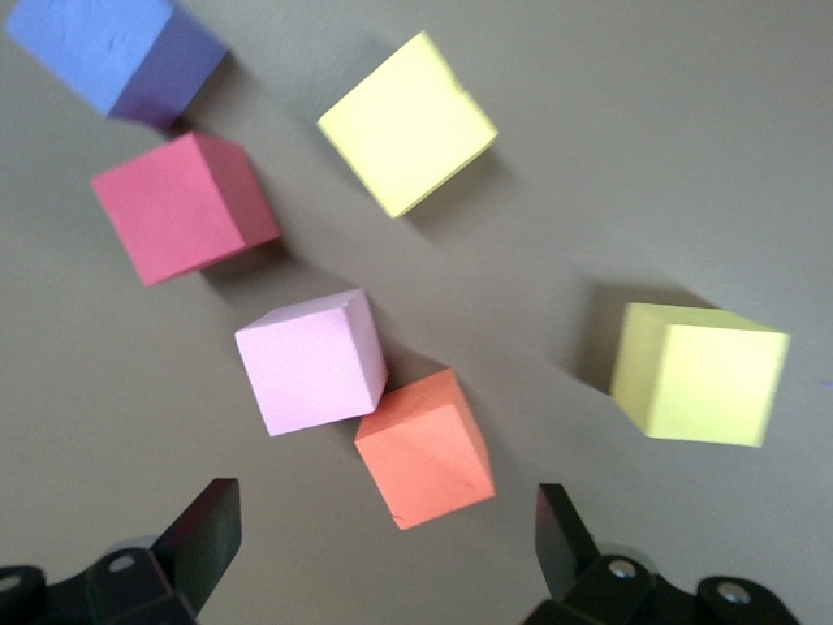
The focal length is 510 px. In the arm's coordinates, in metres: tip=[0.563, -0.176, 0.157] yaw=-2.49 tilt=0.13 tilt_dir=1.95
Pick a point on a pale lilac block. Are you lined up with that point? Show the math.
Pale lilac block: pixel (314, 361)
Going straight down, the gripper lands at: (413, 360)
Error right in the image ≈ -0.048 m
Error up in the image ≈ 0.020 m
Image right, in the arm's axes = (cos(yaw), sin(yaw)) = (cos(-2.49), sin(-2.49)) = (-0.795, -0.606)
Image up, in the arm's axes = (-sin(yaw), cos(yaw)) = (0.606, -0.795)
Move = error right × image right + error up × image up = -0.048 × (-0.795, -0.606) + 0.020 × (0.606, -0.795) = (0.050, 0.013) m
New position = tip + move = (0.563, -0.176) + (0.050, 0.013) = (0.613, -0.163) m
Distance to move = √(0.050² + 0.013²) = 0.052 m
Lined up (within 0.02 m)? 0.052 ≥ 0.02, so no
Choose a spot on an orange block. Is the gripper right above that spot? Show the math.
Orange block: pixel (421, 445)
Going straight down, the gripper lands at: (413, 360)
Error right in the image ≈ 0.006 m
Error up in the image ≈ -0.030 m
Image right, in the arm's axes = (cos(yaw), sin(yaw)) = (cos(-2.49), sin(-2.49)) = (-0.795, -0.606)
Image up, in the arm's axes = (-sin(yaw), cos(yaw)) = (0.606, -0.795)
Move = error right × image right + error up × image up = 0.006 × (-0.795, -0.606) + (-0.030) × (0.606, -0.795) = (-0.023, 0.020) m
New position = tip + move = (0.563, -0.176) + (-0.023, 0.020) = (0.540, -0.156) m
Distance to move = √((-0.023)² + 0.020²) = 0.030 m
Lined up (within 0.02 m)? 0.030 ≥ 0.02, so no
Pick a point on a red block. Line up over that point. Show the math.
Red block: pixel (186, 207)
Going straight down, the gripper lands at: (413, 360)
Error right in the image ≈ -0.108 m
Error up in the image ≈ 0.100 m
Image right, in the arm's axes = (cos(yaw), sin(yaw)) = (cos(-2.49), sin(-2.49)) = (-0.795, -0.606)
Image up, in the arm's axes = (-sin(yaw), cos(yaw)) = (0.606, -0.795)
Move = error right × image right + error up × image up = -0.108 × (-0.795, -0.606) + 0.100 × (0.606, -0.795) = (0.146, -0.014) m
New position = tip + move = (0.563, -0.176) + (0.146, -0.014) = (0.709, -0.190) m
Distance to move = √(0.146² + (-0.014)²) = 0.147 m
Lined up before the move (within 0.02 m)? 0.147 ≥ 0.02, so no
